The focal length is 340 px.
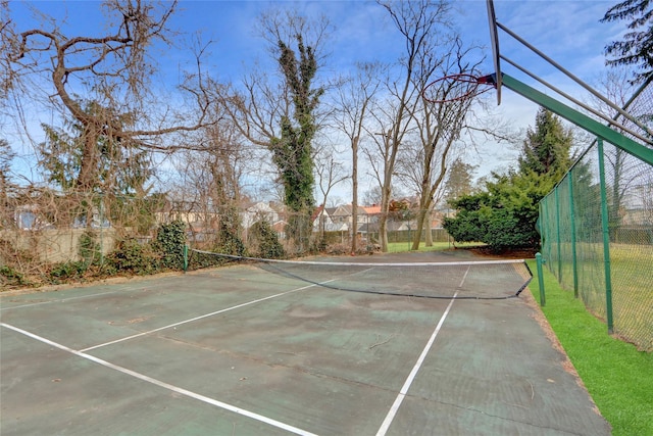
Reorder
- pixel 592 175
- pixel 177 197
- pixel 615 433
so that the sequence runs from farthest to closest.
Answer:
pixel 177 197, pixel 592 175, pixel 615 433

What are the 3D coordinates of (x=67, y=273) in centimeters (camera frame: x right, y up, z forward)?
(-752, -160, 993)

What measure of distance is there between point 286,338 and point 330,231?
650 inches

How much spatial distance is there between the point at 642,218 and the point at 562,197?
4.65 meters

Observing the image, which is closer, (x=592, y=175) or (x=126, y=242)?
(x=592, y=175)

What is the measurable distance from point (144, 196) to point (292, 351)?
410 inches

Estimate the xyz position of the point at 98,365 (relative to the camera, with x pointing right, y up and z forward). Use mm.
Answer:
(-2720, -1753, 4074)

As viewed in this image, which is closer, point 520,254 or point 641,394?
point 641,394

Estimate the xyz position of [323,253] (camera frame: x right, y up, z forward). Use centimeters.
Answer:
(-16, -218, 2088)

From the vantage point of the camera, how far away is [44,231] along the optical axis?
31.8 feet

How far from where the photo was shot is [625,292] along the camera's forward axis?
4.75 meters

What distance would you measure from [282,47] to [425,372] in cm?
2104

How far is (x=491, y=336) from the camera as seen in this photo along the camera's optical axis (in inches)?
204

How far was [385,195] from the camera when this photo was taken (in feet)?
84.1

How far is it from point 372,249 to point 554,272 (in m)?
12.4

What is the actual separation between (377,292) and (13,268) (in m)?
9.65

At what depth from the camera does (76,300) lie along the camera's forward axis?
7.87 meters

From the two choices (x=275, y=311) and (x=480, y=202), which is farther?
(x=480, y=202)

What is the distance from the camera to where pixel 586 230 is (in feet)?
20.0

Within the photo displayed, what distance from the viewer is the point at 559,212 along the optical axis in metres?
8.56

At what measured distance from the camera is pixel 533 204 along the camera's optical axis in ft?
55.1

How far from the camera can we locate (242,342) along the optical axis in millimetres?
4883

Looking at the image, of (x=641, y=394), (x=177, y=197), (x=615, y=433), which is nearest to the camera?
(x=615, y=433)
